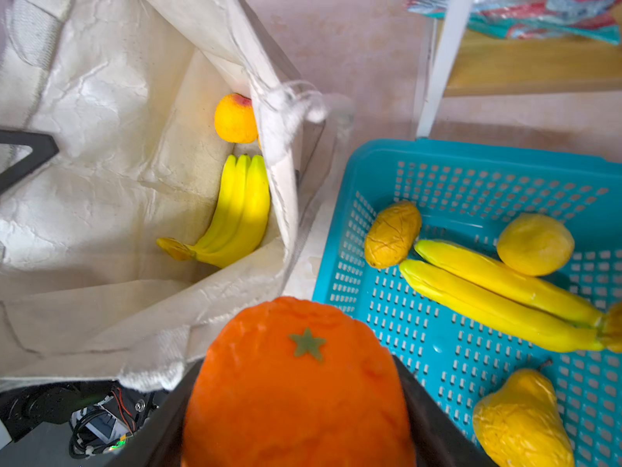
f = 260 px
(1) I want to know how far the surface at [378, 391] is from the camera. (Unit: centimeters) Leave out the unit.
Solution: 7.4
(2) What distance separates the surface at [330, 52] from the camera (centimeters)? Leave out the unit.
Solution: 43.1
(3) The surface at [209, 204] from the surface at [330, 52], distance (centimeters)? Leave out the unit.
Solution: 31.0
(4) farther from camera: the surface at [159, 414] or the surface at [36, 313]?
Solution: surface at [36, 313]
